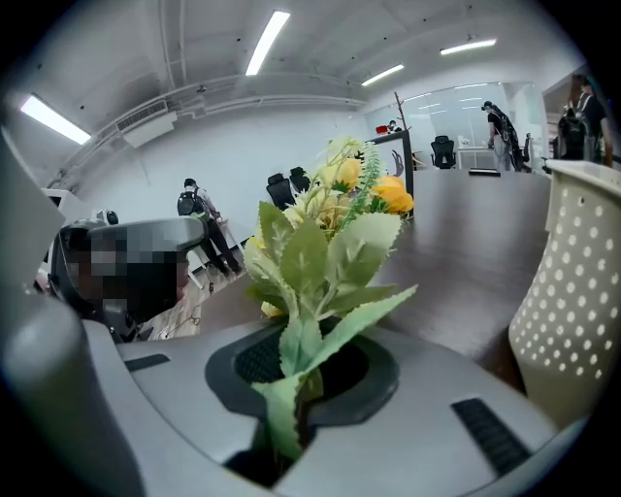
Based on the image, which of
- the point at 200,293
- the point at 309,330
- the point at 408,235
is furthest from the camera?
the point at 200,293

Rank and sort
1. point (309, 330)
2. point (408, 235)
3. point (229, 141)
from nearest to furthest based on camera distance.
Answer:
point (309, 330)
point (408, 235)
point (229, 141)

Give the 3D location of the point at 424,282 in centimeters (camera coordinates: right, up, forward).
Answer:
(14.9, -4.8, 15.6)

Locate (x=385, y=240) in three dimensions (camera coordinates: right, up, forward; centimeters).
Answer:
(4.0, 0.3, 6.9)

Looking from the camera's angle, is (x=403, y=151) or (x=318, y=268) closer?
(x=318, y=268)

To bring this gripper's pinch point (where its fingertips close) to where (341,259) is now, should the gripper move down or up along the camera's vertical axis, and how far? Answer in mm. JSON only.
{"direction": "up", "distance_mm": 45}

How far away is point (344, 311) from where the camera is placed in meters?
0.081

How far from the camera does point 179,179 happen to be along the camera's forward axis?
94.32 inches

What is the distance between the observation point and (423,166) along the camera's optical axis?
10.750ft

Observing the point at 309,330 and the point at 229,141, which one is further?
the point at 229,141

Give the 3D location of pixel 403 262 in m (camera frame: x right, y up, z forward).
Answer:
(0.146, -0.026, 0.201)

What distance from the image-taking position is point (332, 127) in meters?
3.728

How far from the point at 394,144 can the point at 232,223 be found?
3463 millimetres

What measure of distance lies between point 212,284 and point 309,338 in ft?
9.142

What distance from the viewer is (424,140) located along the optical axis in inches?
114.32

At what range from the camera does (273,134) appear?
307.4 centimetres

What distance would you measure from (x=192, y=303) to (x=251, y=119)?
405.5 centimetres

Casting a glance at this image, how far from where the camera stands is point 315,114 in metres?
3.401

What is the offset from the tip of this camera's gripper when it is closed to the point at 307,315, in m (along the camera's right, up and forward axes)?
(0.007, 0.013, -0.027)

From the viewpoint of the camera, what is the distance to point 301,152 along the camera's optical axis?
11.507 ft

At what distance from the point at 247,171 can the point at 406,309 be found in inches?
146.44

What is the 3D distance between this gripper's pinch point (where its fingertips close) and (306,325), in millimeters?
32

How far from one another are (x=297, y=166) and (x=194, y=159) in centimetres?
245.2

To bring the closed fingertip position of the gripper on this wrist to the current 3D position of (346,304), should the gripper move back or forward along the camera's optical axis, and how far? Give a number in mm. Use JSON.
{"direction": "back", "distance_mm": 26}

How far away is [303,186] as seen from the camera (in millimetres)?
3535

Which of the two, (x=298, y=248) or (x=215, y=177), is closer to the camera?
(x=298, y=248)

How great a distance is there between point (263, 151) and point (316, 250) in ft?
12.785
